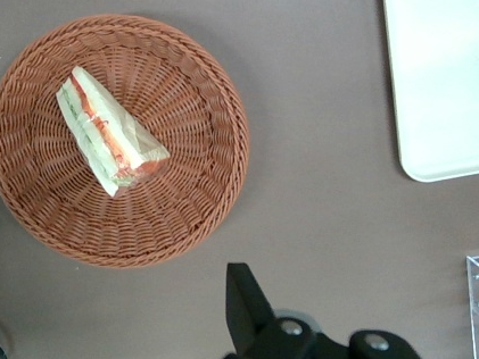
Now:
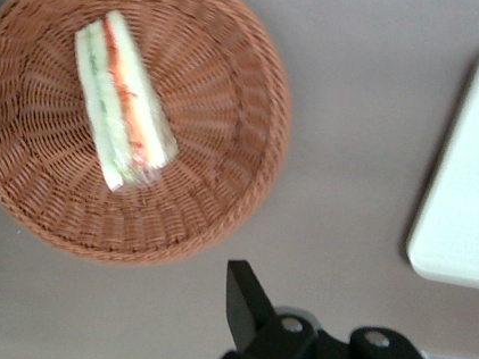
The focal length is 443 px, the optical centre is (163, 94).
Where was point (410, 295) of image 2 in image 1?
[426, 206]
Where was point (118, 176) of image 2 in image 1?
[114, 185]
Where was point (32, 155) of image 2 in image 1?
[62, 200]
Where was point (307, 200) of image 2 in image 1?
[297, 156]
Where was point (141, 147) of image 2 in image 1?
[121, 156]
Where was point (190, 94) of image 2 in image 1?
[161, 107]
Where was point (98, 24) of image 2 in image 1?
[69, 81]
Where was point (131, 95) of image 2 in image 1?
[104, 122]
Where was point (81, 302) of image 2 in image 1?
[150, 311]
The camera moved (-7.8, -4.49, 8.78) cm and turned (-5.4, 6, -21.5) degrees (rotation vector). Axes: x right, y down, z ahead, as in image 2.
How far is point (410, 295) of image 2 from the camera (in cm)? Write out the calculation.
Same point in image 1: (426, 206)
Lens distortion: small
Without the rotation = (426, 206) rotated by (5.4, -6, 21.5) degrees = (315, 232)
Disparity in x = 315 − 410 = -95 px
Pixels from centre = 315 − 163 = 152 px
Depth = (focal length × move right − pixels from centre × move ahead) / disparity = (443 × (-7.8) − 152 × 8.78) / (-95) = (-3455.4 − 1334.56) / (-95) = -4789.96 / (-95) = 50.4 cm
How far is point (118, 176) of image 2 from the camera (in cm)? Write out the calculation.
Same point in image 1: (114, 185)
Lens distortion: small
Without the rotation = (114, 185) rotated by (5.4, -6, 21.5) degrees = (46, 112)
Disparity in x = 46 − 118 = -72 px
Pixels from centre = 46 − 163 = -117 px
Depth = (focal length × move right − pixels from centre × move ahead) / disparity = (443 × (-7.8) − (-117) × 8.78) / (-72) = (-3455.4 − (-1027.26)) / (-72) = -2428.14 / (-72) = 33.7 cm
